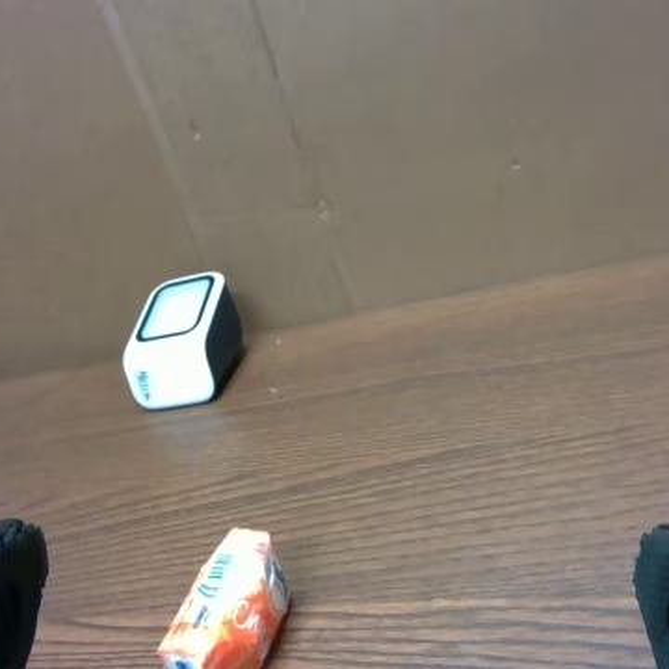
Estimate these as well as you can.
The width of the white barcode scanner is 0.118 m.
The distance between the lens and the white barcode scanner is 0.555 m.
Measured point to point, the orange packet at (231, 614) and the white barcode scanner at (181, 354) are 0.314 m apart.
